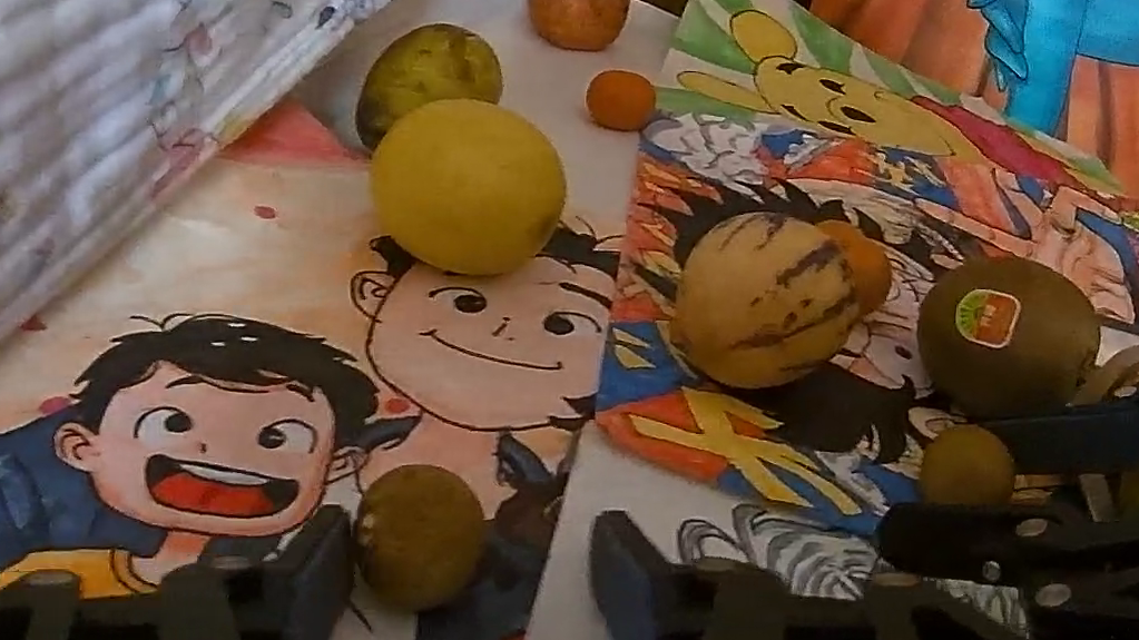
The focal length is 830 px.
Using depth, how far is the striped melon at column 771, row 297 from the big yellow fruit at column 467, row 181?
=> Between the striped melon at column 771, row 297 and the big yellow fruit at column 467, row 181, the distance is 9.2 cm.
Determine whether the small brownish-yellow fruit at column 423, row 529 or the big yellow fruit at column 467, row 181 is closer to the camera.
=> Checking the small brownish-yellow fruit at column 423, row 529 against the big yellow fruit at column 467, row 181, the one with less depth is the small brownish-yellow fruit.
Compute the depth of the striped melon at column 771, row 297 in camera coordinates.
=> The striped melon at column 771, row 297 appears at a camera distance of 20.7 cm.
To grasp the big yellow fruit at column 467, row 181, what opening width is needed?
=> To fit around the big yellow fruit at column 467, row 181, the fingers should spread 5.8 cm.
